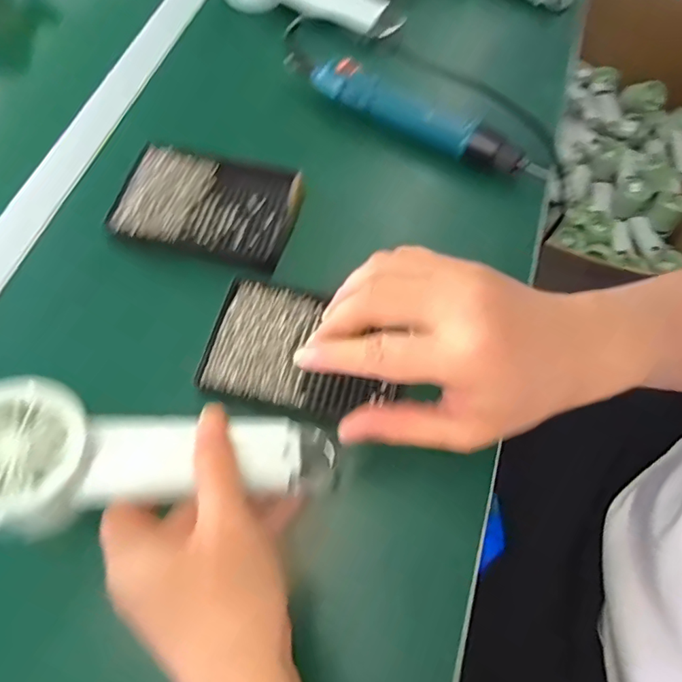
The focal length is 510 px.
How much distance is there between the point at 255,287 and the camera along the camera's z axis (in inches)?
15.15

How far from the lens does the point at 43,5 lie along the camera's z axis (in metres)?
1.338

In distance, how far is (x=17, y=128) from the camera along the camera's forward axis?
1377 millimetres

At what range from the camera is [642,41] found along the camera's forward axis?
1.233m

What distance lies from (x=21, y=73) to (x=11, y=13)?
134 mm

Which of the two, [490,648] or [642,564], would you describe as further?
[490,648]

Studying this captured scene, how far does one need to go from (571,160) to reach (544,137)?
784 millimetres

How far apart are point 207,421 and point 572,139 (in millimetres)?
1204

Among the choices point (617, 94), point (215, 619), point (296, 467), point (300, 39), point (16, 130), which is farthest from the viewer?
point (16, 130)

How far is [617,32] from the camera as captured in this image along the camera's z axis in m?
1.232

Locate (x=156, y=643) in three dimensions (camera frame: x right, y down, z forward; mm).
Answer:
(-82, 135, 235)

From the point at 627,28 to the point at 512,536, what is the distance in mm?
1286

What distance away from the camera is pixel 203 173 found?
43.1cm

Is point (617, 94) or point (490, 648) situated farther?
point (617, 94)

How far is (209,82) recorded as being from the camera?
0.484 m

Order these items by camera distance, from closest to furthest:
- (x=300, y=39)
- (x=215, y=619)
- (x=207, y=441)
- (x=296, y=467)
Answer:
(x=215, y=619) < (x=207, y=441) < (x=296, y=467) < (x=300, y=39)

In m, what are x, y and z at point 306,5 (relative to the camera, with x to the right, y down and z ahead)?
(-0.036, -0.347, 0.523)

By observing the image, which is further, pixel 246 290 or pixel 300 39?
pixel 300 39

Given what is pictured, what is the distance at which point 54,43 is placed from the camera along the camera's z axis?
1399 millimetres

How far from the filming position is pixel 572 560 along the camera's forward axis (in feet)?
1.758

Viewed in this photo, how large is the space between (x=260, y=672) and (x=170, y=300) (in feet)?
1.400

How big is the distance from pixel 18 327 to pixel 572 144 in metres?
1.165

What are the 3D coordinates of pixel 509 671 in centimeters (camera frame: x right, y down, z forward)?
(16.3, 31.8, 49.7)
